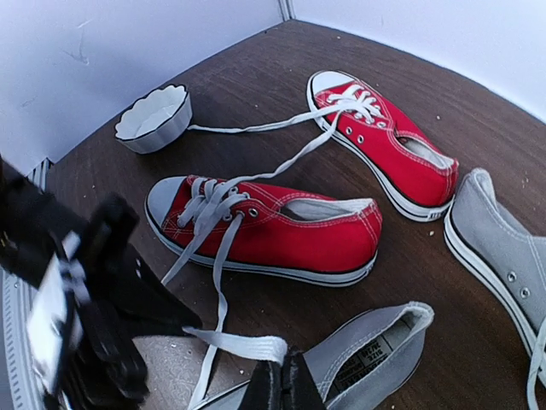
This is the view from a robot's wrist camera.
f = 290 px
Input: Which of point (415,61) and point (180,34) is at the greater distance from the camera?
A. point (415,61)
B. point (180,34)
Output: B. point (180,34)
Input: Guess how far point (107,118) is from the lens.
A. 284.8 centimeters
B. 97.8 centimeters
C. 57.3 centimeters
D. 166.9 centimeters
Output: C. 57.3 centimeters
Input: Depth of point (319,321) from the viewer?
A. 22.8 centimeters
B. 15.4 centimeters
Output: A. 22.8 centimeters
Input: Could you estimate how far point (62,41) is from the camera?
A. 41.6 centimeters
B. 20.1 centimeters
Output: A. 41.6 centimeters
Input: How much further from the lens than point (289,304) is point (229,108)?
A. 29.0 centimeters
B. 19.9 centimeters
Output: B. 19.9 centimeters
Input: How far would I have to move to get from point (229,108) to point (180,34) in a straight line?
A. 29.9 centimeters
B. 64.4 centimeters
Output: A. 29.9 centimeters
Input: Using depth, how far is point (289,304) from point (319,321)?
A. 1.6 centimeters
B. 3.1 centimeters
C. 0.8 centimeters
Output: B. 3.1 centimeters
